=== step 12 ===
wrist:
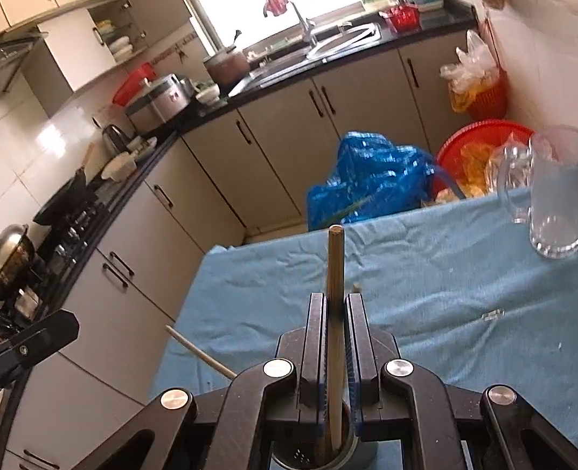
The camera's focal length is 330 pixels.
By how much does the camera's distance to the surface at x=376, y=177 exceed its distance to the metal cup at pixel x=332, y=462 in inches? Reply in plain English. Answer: The gap is 19.0 inches.
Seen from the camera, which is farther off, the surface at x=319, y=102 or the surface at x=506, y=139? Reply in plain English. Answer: The surface at x=319, y=102, it's more distant.
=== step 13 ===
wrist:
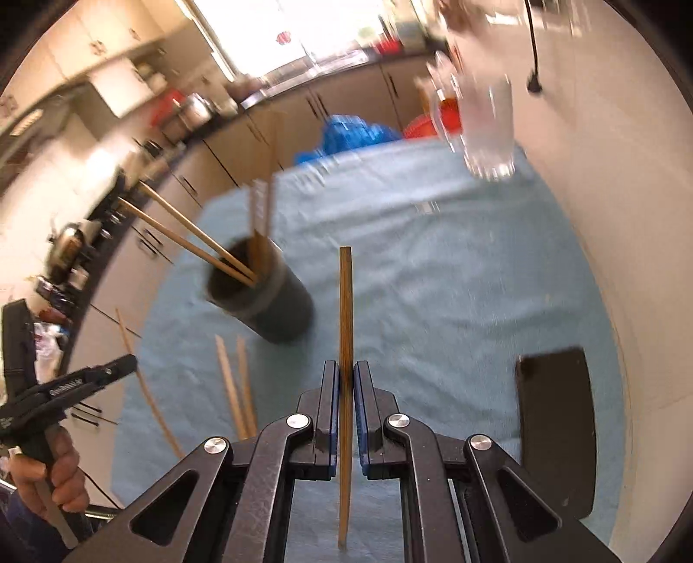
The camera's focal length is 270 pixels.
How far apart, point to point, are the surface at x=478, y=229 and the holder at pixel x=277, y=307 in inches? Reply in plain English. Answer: Somewhere around 9.6 inches.
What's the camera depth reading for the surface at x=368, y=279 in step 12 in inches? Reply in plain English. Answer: 17.9 inches or so.
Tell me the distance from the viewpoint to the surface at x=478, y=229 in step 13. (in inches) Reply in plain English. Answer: Around 11.0 inches.
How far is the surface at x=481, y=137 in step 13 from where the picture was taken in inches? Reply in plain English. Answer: Approximately 10.9 inches.
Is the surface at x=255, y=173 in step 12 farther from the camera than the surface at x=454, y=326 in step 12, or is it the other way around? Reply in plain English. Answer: The surface at x=255, y=173 in step 12.
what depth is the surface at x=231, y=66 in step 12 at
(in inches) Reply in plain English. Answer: Approximately 62.5 inches.
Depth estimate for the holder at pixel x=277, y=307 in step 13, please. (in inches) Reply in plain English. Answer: Its depth is about 9.5 inches.
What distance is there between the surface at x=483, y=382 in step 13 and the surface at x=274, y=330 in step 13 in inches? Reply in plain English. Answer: About 8.0 inches, straight-line.
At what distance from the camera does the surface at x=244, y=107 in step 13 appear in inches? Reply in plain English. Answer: Estimated at 45.3 inches.
